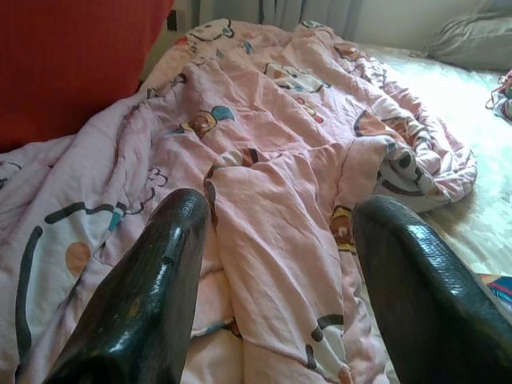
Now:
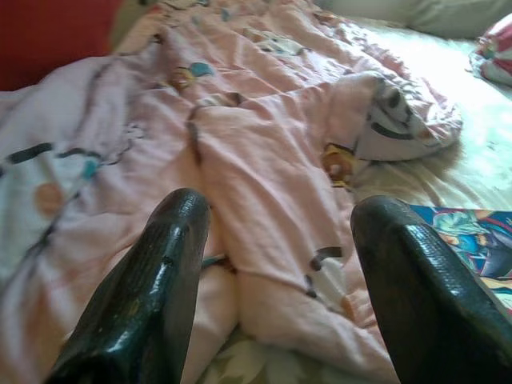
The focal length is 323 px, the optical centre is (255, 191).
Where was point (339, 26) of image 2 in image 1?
[359, 60]
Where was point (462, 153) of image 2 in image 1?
[474, 205]
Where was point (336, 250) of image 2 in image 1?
[338, 317]
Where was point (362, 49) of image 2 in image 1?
[381, 85]
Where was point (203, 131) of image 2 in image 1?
[220, 194]
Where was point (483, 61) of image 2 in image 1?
[505, 100]
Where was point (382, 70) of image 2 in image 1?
[399, 111]
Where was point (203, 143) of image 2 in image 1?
[219, 207]
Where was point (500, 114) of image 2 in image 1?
out of view
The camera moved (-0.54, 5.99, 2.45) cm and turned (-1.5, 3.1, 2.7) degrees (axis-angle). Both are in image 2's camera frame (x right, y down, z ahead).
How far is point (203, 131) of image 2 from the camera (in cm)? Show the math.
In image 1: (220, 194)
Lens distortion: small
With the camera's turn undone = (220, 194) rotated by (1.5, -3.1, -2.7) degrees = (202, 188)
Disparity in y = 188 - 131 = 57 px
Pixels from centre = 188 - 191 = -3 px
Depth = (focal length * move down - pixels from centre * move ahead) / disparity = (323 * 5.99 - (-3) * 2.45) / 57 = (1934.77 - (-7.35)) / 57 = 1942.12 / 57 = 34.1 cm
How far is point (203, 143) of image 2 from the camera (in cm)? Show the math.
In image 1: (219, 207)
Lens distortion: small
With the camera's turn undone = (219, 207) rotated by (1.5, -3.1, -2.7) degrees = (202, 201)
Disparity in y = 201 - 143 = 58 px
Pixels from centre = 201 - 191 = 10 px
Depth = (focal length * move down - pixels from centre * move ahead) / disparity = (323 * 5.99 - 10 * 2.45) / 58 = (1934.77 - 24.5) / 58 = 1910.27 / 58 = 32.9 cm
